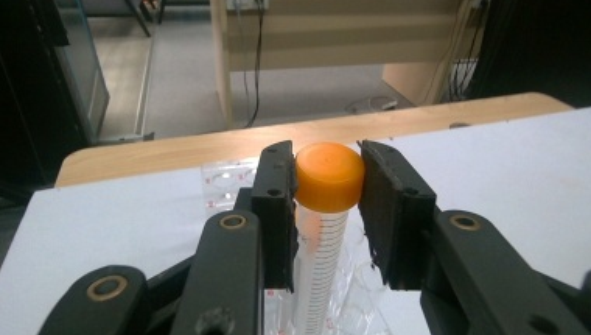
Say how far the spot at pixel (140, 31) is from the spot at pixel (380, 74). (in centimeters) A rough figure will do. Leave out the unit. 222
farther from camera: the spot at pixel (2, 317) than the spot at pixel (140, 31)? nope
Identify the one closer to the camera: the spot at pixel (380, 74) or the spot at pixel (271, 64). spot at pixel (271, 64)
